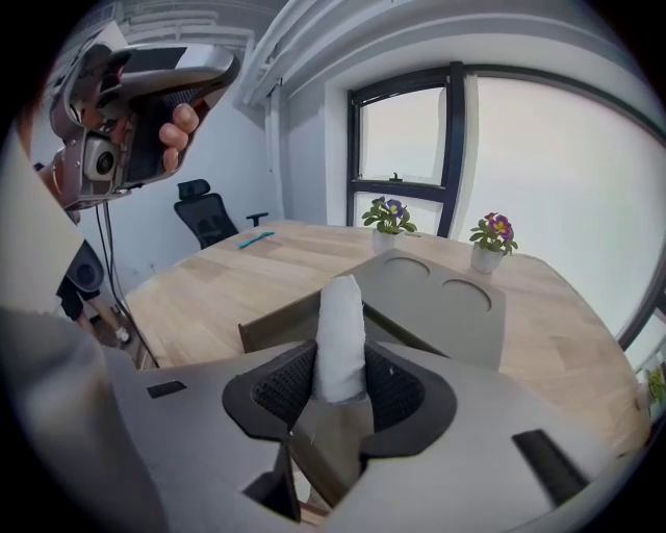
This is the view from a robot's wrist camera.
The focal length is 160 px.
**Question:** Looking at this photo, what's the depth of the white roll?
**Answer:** The white roll sits about 106 millimeters away.

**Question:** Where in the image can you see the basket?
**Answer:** No basket in view, so I can't say.

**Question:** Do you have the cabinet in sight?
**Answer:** no

